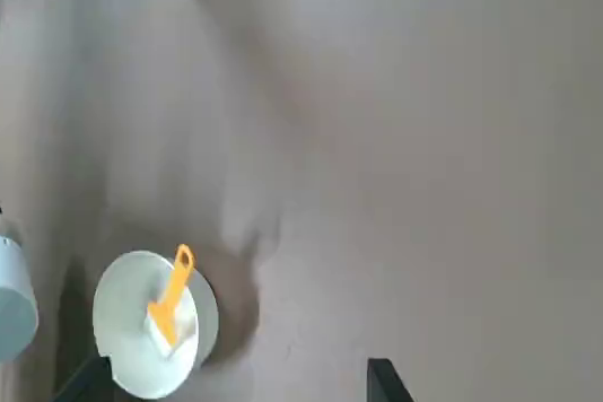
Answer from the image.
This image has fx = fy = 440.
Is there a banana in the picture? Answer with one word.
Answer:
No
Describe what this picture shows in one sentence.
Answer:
A white round container holding a brush-like tool with a yellow-orange handle sits on a plain greyish-brown surface, with another pale container partly visible at the left edge and dark gripper tips at the bottom.
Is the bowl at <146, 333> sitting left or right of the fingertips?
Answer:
left
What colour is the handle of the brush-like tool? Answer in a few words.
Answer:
Yellow-orange
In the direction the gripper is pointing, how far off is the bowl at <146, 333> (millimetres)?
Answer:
243 mm
